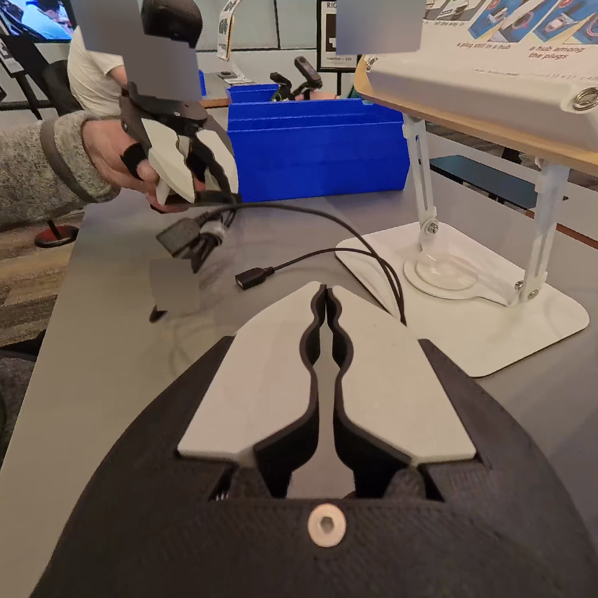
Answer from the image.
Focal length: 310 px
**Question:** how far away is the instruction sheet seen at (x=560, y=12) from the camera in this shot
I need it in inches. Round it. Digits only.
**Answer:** 7

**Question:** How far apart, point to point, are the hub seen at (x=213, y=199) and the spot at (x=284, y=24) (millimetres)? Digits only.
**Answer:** 5554

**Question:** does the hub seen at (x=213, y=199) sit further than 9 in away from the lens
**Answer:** yes

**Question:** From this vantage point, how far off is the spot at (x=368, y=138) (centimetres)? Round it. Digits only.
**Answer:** 45

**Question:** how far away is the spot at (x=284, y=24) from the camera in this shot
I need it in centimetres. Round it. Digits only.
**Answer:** 445

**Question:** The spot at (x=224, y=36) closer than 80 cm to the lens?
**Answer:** no

